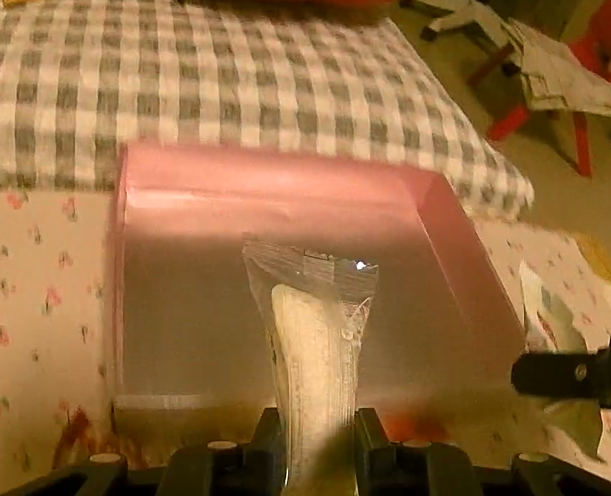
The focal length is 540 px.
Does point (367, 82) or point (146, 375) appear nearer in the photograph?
point (146, 375)

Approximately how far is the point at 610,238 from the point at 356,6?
3.271ft

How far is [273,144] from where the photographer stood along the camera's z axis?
40.4 centimetres

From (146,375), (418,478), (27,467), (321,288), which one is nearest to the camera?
(418,478)

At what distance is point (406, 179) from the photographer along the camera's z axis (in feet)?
1.42

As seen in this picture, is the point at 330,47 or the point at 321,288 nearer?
the point at 321,288

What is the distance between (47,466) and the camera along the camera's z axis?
9.33 inches

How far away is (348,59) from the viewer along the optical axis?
465mm

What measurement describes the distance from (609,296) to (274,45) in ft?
1.30

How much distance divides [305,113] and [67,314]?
23.3cm

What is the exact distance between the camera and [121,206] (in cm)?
31.8

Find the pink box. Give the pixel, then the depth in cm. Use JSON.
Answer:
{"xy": [449, 234], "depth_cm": 41.3}

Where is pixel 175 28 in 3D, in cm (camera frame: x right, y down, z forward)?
(-11.3, -19.2, 42.8)

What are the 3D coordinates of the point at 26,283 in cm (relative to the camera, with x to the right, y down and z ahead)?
(-17.8, 2.0, 30.8)

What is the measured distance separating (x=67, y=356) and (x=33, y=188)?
0.15m

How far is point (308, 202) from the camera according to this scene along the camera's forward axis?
425 millimetres

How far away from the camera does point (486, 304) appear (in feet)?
1.19

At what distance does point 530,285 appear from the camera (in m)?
0.23

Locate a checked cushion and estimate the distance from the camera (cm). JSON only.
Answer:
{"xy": [180, 76], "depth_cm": 38.8}

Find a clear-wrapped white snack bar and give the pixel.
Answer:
[316, 342]
